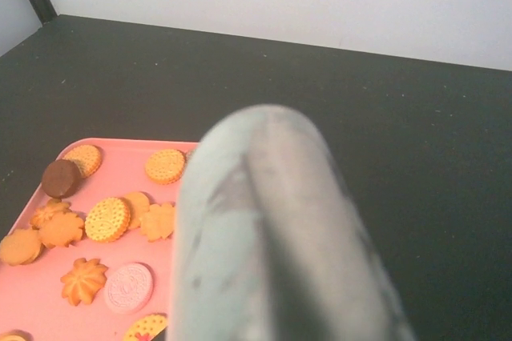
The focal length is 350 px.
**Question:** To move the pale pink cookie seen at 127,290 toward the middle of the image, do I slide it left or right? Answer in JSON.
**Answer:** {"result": "right"}

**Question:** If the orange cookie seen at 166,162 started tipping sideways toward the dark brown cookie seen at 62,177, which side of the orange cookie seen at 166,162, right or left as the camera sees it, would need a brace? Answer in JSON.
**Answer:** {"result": "left"}

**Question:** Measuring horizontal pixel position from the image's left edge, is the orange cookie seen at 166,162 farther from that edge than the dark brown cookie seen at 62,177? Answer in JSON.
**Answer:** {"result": "yes"}

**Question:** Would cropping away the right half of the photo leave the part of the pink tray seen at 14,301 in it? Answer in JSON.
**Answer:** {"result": "yes"}

